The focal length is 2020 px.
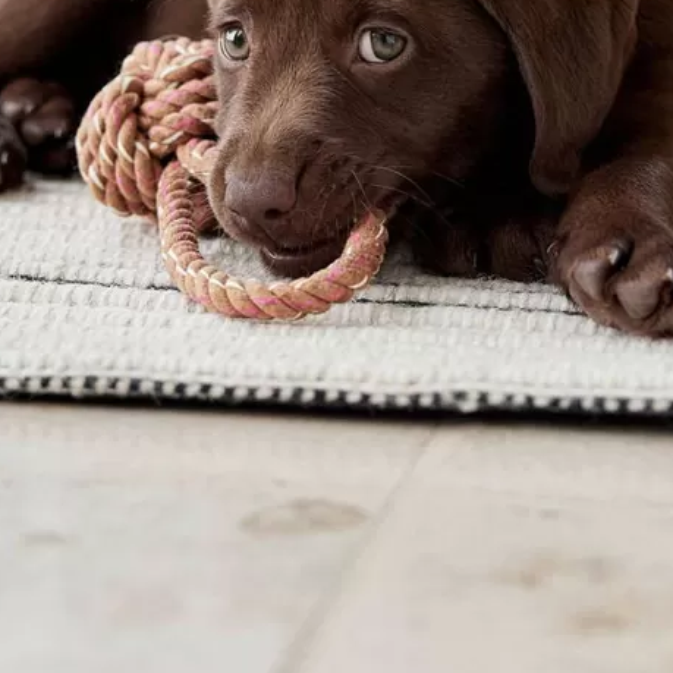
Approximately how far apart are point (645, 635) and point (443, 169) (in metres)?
0.70

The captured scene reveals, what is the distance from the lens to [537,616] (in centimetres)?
116

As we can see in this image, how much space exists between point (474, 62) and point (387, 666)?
732 mm

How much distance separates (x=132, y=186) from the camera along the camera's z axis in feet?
5.97

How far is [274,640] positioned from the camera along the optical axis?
1132 mm

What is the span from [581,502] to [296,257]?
0.41m

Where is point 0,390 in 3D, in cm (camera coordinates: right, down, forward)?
(-25, 4, 153)

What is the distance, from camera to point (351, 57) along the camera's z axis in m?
1.69

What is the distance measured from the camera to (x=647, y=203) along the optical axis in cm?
165

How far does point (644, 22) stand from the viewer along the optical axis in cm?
188

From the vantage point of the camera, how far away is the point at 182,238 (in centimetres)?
171

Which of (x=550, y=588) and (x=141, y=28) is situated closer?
(x=550, y=588)

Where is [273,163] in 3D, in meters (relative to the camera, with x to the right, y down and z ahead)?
(-0.05, -0.14, 1.61)

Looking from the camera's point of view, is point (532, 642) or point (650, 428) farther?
point (650, 428)

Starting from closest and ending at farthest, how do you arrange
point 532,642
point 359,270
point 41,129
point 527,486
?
point 532,642, point 527,486, point 359,270, point 41,129

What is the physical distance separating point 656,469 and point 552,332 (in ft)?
0.74

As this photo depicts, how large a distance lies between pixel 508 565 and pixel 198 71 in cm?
81

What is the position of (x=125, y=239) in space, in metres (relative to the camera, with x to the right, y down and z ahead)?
(-0.19, -0.09, 1.83)

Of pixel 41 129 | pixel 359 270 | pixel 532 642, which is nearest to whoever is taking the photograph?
pixel 532 642

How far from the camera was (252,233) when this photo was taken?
1.63 metres

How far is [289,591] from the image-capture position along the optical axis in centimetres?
119

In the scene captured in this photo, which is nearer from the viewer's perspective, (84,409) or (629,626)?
(629,626)
